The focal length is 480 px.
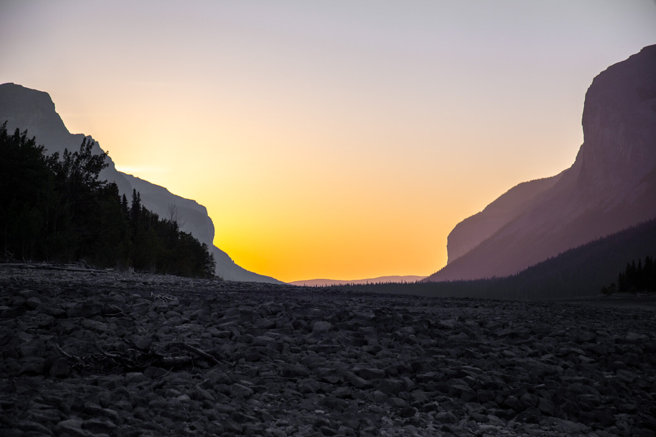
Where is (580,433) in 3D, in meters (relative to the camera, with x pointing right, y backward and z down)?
(3.73, -7.08, 3.17)

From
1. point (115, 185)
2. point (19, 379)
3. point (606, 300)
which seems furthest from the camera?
point (115, 185)

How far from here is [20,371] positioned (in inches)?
285

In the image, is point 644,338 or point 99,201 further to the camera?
point 99,201

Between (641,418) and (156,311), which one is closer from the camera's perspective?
(641,418)

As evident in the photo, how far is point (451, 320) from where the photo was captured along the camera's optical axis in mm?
13305

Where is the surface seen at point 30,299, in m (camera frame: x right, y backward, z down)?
(-7.00, -11.28, 1.90)

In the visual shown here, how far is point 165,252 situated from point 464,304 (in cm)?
4510

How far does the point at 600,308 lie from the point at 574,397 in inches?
699

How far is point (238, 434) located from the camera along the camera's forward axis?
596cm

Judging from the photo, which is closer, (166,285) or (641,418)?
(641,418)

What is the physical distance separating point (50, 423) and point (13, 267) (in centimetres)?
2477

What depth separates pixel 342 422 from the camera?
258 inches

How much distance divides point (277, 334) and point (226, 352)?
5.35ft

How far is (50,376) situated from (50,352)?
960mm

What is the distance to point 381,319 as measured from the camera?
41.4 feet

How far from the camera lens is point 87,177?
175 feet

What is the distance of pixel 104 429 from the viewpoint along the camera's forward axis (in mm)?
5440

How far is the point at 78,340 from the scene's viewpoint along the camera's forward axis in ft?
29.7

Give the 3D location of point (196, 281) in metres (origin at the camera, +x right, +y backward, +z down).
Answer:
(-7.81, -28.47, 3.76)

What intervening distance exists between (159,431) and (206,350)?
3301 millimetres

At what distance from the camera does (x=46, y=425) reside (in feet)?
17.4

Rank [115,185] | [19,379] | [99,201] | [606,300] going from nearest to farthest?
[19,379]
[606,300]
[99,201]
[115,185]
